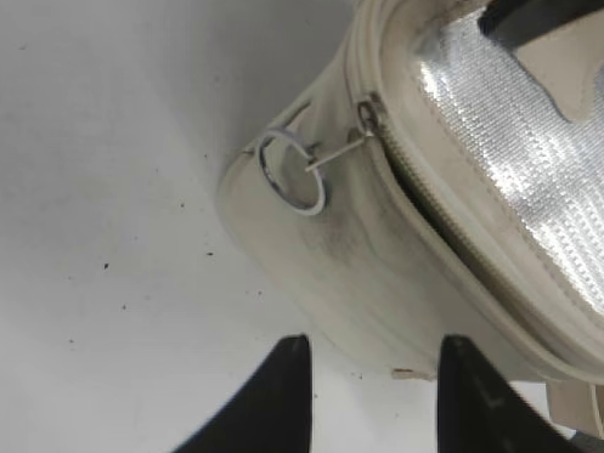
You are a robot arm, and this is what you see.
Find the gripper-frame vertical offset from the pointing axis to the zipper seen at 441,216. A rough figure will do. Don't use digits.

Up two centimetres

Relative to where the hand is now, is the zipper seen at 441,216 left or right?

Right

remaining TCP advance to the zipper seen at 441,216? A rough figure will do. Don't use digits.

Five centimetres

